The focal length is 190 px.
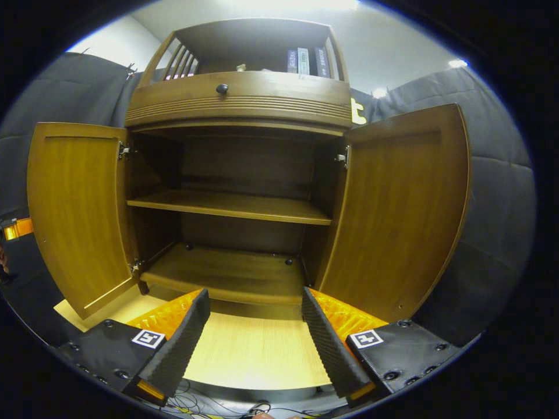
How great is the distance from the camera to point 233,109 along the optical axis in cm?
32.1

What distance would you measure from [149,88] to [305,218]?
0.54 metres

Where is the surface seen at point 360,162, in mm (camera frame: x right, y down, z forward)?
(146, -95, 302)

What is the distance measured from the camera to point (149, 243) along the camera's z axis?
507 millimetres

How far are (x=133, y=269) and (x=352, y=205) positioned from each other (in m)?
0.62

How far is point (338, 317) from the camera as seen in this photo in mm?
95

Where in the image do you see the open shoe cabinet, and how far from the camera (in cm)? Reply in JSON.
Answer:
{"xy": [238, 92], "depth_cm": 31.4}

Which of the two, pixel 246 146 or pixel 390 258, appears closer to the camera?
pixel 390 258

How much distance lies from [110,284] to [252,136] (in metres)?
0.69

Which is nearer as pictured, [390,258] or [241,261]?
[390,258]

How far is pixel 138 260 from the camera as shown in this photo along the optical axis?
43.8 cm

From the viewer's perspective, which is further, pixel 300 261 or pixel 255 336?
pixel 300 261

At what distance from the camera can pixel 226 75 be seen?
0.990ft

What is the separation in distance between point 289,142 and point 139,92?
54.3 centimetres

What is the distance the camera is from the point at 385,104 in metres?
0.94

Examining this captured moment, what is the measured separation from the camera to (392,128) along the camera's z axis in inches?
7.86

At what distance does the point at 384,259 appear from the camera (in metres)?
0.21

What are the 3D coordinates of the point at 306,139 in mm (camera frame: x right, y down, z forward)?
(89, -244, 539)
